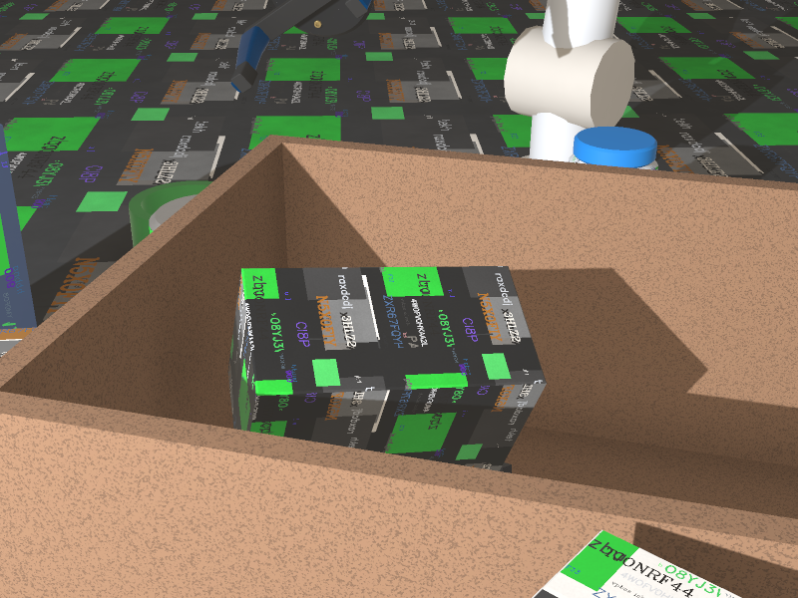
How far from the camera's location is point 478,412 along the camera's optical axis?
44.8 centimetres

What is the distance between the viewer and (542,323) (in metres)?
0.59

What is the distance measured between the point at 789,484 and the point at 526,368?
0.746 ft

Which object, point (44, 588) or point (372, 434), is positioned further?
point (372, 434)

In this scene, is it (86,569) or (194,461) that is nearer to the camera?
(194,461)

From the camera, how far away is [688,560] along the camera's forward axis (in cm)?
29.2

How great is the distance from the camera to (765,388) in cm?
57.7

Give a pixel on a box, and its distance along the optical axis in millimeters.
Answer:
(386, 360), 429 millimeters

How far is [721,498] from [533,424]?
0.12m

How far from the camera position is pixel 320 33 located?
69.9 centimetres

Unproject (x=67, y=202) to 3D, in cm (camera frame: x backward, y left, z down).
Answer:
(-95.7, 30.9, -9.0)

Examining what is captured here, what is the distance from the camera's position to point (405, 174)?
1.889 feet

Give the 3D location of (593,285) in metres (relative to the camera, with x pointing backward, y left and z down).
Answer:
(-0.576, -0.109, -0.008)

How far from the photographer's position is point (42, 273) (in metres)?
0.82

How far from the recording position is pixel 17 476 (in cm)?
34.6

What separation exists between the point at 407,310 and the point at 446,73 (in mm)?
996

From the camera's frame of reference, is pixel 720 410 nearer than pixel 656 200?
No

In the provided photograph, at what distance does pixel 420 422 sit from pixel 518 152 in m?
0.70
